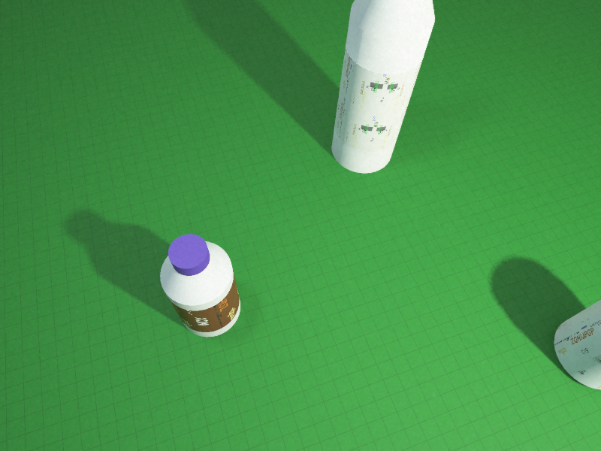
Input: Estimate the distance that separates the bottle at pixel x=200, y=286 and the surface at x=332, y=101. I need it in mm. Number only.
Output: 353
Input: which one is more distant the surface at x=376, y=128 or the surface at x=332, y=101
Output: surface at x=332, y=101
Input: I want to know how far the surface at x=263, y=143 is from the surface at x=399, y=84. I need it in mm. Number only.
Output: 198
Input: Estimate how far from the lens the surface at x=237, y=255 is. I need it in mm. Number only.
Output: 477
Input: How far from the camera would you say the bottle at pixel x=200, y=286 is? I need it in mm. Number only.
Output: 351
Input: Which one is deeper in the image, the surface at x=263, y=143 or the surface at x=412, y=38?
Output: surface at x=263, y=143
